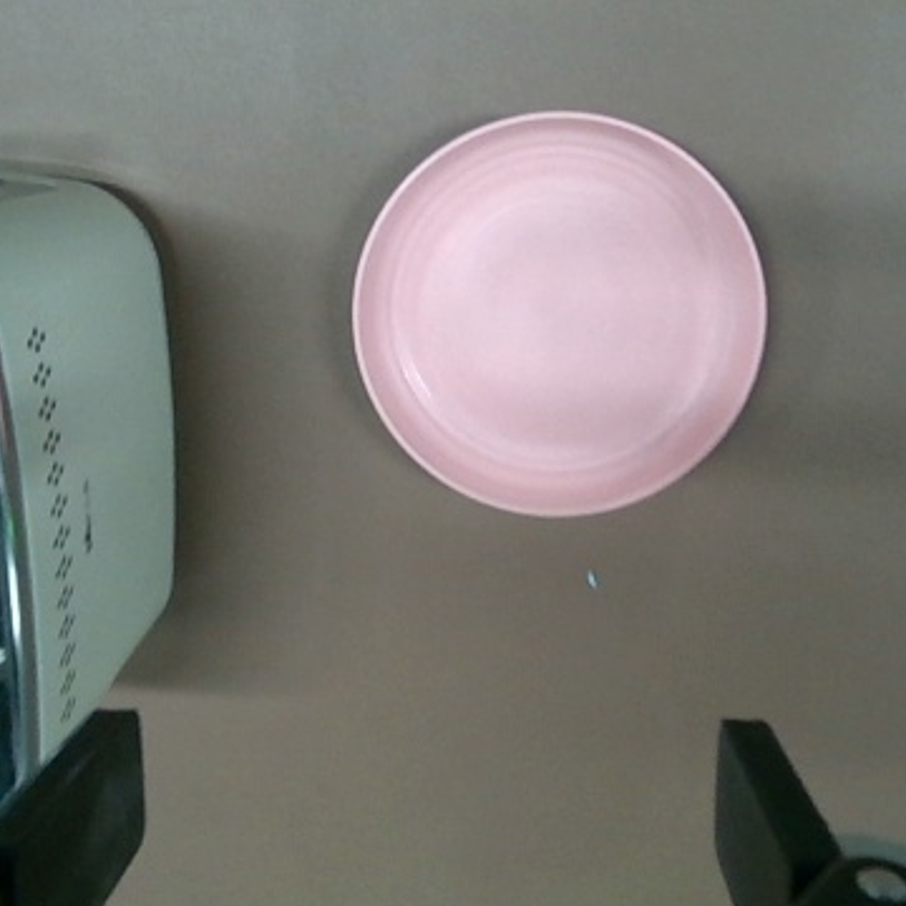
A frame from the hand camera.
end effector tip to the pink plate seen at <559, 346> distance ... 13.6 inches
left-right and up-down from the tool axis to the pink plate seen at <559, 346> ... right 1.7 inches, then up 2.4 inches
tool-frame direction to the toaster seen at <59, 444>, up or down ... up
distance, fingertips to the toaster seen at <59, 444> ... 10.6 inches
